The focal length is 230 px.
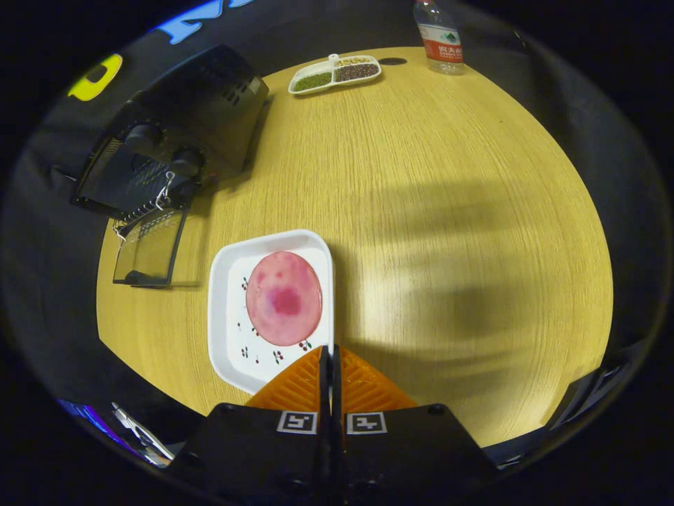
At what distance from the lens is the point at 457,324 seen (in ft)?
0.437

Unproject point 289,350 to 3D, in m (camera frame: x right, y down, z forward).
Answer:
(-0.039, 0.092, 0.167)

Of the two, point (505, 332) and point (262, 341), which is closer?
point (505, 332)

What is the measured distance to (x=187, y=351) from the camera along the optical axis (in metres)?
0.216

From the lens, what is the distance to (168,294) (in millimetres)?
257

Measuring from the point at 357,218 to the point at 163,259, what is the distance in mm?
311

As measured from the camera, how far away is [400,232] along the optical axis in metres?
0.171

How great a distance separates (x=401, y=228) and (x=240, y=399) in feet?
0.837

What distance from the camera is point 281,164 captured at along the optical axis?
0.246m

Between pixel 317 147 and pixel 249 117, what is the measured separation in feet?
0.454

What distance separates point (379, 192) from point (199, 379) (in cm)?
32.2

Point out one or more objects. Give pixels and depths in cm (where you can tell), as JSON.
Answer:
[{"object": "black toaster oven", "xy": [201, 112], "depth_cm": 16.5}, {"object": "wire rack", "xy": [137, 176]}, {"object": "white square plate", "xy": [220, 309], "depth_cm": 19.9}, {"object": "round wooden table", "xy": [443, 211], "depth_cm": 16.4}, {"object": "water bottle", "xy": [439, 34]}]

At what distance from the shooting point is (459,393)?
4.43 inches

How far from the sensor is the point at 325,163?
221 millimetres

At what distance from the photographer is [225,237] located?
0.786ft

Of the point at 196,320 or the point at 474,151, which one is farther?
the point at 196,320

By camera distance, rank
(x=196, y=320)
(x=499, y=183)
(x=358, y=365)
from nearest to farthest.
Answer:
(x=358, y=365) < (x=499, y=183) < (x=196, y=320)

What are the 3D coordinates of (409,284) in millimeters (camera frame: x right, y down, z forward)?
(52, 26, 155)
